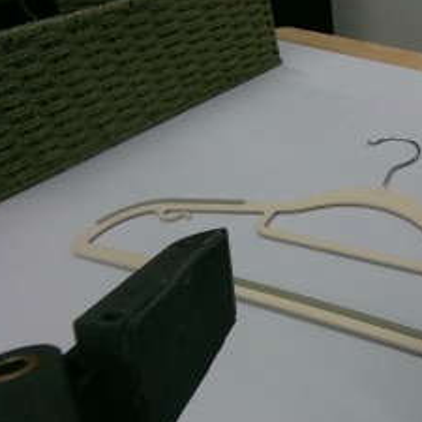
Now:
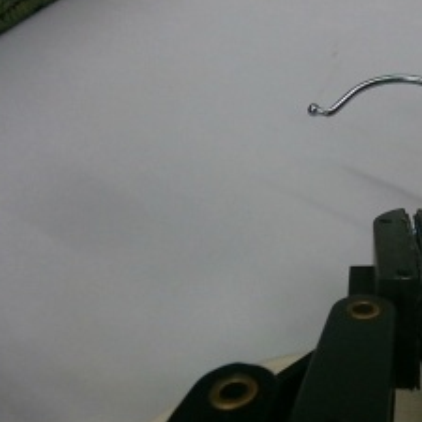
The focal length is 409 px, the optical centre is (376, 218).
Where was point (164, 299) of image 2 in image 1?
[286, 177]
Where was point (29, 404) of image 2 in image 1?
[234, 201]
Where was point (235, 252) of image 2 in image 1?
[316, 165]
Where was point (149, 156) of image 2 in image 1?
[282, 136]
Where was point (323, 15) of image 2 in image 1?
[367, 91]
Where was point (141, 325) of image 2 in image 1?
[276, 183]
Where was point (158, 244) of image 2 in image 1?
[285, 162]
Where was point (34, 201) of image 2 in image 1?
[234, 149]
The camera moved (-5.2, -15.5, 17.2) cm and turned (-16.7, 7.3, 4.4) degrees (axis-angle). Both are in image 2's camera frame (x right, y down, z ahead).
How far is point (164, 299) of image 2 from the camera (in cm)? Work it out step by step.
In image 1: (286, 177)
Lens distortion: small
Without the rotation = (286, 177) rotated by (16.7, -7.3, -4.4) degrees = (212, 55)
Shift in y = 55 - 299 = -244 px
Pixels from centre = 55 - 218 = -163 px
Depth = (focal length * move down - pixels from centre * move ahead) / shift = (409 * (-15.5) - (-163) * 17.2) / (-244) = (-6339.5 - (-2803.6)) / (-244) = -3535.9 / (-244) = 14.5 cm
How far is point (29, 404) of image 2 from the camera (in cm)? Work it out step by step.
In image 1: (234, 201)
Lens distortion: small
Without the rotation = (234, 201) rotated by (16.7, -7.3, -4.4) degrees = (157, 87)
Shift in y = 87 - 404 = -317 px
Pixels from centre = 87 - 218 = -131 px
Depth = (focal length * move down - pixels from centre * move ahead) / shift = (409 * (-15.5) - (-131) * 17.2) / (-317) = (-6339.5 - (-2253.2)) / (-317) = -4086.3 / (-317) = 12.9 cm
